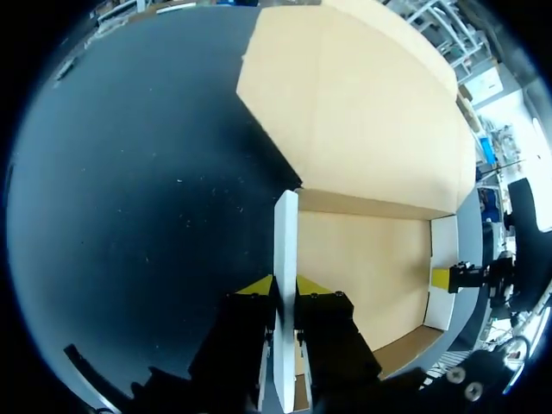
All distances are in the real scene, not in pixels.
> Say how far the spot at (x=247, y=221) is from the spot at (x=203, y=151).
Approximately 6 centimeters.
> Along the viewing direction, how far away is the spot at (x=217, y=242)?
It's about 11 centimeters away.
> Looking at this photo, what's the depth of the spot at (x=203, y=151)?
Estimated at 11 centimeters.
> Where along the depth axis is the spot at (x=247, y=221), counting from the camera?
11 centimeters, roughly.
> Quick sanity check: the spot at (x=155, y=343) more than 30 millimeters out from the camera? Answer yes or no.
yes
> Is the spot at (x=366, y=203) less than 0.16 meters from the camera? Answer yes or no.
yes
